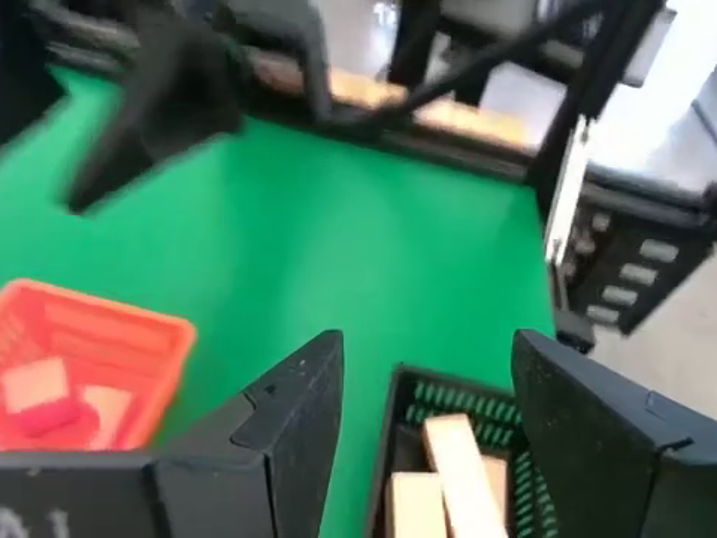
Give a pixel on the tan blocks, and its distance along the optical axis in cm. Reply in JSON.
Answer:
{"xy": [447, 478], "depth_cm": 28.1}

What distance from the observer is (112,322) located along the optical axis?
30.2cm

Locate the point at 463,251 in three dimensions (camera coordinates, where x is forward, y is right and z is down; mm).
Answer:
(469, 103, -17)

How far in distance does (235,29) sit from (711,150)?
3.48m

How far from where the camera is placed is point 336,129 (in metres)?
0.56

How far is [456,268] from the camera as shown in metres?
0.45

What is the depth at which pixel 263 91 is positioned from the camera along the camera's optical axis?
1.926 feet

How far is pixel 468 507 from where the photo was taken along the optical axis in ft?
0.89

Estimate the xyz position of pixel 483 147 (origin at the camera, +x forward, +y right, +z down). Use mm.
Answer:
(587, 153, -149)

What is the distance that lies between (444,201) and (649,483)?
47.6 cm

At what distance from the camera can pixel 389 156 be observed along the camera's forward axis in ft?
1.84

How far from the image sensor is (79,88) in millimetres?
550

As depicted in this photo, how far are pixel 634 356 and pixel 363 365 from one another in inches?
57.31

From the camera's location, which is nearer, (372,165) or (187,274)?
(187,274)

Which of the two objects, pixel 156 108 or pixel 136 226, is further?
pixel 136 226

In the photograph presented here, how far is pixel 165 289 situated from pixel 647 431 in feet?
1.23

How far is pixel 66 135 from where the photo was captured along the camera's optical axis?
0.49 metres

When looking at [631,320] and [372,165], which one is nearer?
[372,165]
